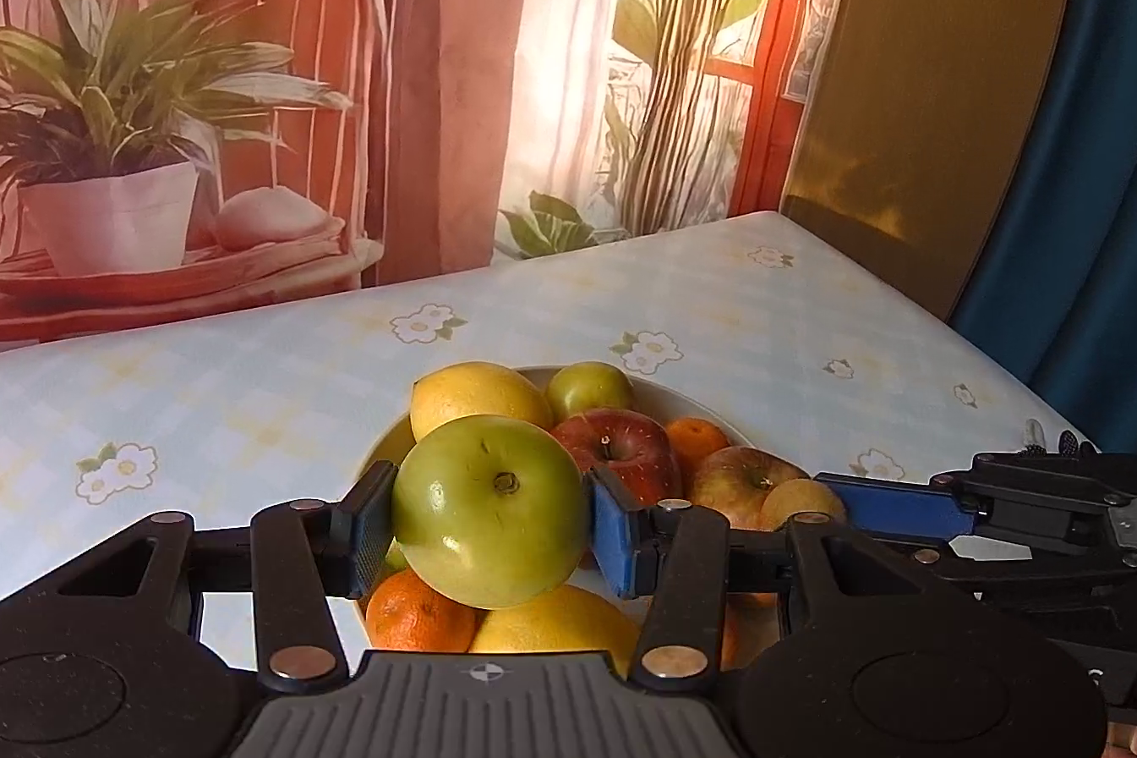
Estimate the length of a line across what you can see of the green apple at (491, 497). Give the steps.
Real span ~ 4.2 cm
Edges: (491, 415), (491, 608)
Span in the image = 608 - 415 = 193 px
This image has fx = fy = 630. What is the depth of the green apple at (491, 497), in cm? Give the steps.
Depth = focal length * real span / span in the image = 630 * 4.2 / 193 = 13.7 cm
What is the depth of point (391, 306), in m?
0.40
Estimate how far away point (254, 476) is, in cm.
27.5
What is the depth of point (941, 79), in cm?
56.5
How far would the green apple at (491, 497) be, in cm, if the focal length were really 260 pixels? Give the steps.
Depth = focal length * real span / span in the image = 260 * 4.2 / 193 = 5.7 cm
